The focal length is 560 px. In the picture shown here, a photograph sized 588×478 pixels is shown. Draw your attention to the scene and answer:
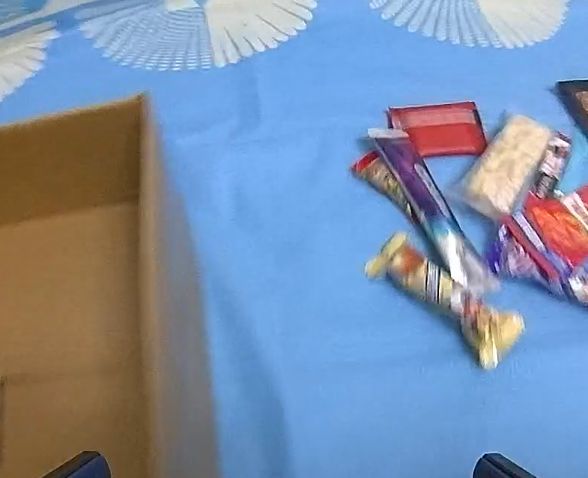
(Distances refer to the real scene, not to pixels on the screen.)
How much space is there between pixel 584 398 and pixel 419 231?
0.586ft

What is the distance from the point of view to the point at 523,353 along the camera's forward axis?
370 mm

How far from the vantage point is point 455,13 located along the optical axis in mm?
576

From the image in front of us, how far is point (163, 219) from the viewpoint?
31.3 cm

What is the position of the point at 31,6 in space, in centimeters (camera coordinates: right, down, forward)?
(-29.7, -27.8, 55.4)

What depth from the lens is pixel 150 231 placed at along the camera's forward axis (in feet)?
0.921

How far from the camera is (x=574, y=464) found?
32.2 centimetres

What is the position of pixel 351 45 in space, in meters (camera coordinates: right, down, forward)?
(0.058, -0.201, 0.551)

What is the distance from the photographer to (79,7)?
0.575m

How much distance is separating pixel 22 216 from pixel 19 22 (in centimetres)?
29.8

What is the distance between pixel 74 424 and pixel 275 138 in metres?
0.289

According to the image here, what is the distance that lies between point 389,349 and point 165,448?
193 millimetres

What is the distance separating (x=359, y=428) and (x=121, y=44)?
1.545 ft

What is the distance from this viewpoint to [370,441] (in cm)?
34.2

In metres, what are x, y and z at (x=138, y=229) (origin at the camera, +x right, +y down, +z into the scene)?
(-0.116, -0.009, 0.408)

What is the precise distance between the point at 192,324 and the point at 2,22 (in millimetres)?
468

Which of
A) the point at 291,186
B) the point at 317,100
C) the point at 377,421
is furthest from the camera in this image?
the point at 317,100

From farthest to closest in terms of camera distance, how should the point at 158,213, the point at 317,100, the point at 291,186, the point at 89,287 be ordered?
the point at 317,100, the point at 291,186, the point at 89,287, the point at 158,213

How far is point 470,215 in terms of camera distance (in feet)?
1.432

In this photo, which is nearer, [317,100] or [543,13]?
[317,100]

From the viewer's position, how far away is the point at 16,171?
0.377m

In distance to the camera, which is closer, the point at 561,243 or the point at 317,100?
the point at 561,243

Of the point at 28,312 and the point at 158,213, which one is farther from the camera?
the point at 28,312
